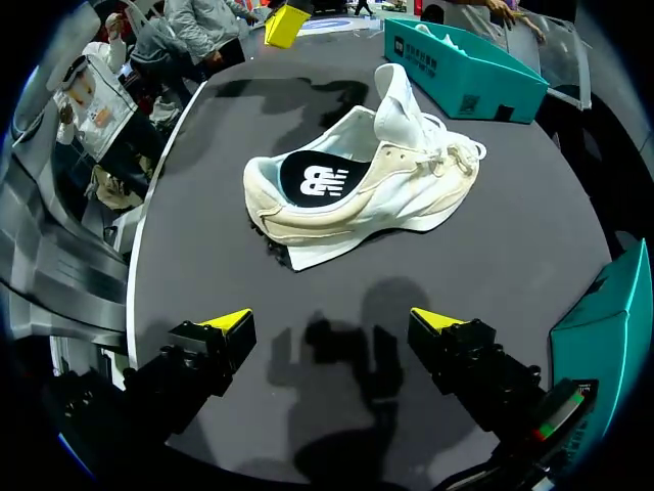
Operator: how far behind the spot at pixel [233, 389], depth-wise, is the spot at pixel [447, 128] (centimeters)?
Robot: Roughly 13 cm.
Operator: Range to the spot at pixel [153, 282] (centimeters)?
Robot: Roughly 25 cm.
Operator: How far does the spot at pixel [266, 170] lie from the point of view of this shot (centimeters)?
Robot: Roughly 16 cm.
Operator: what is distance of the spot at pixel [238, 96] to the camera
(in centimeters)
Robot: Roughly 45 cm.
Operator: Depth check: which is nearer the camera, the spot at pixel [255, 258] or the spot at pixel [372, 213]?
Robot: The spot at pixel [372, 213].
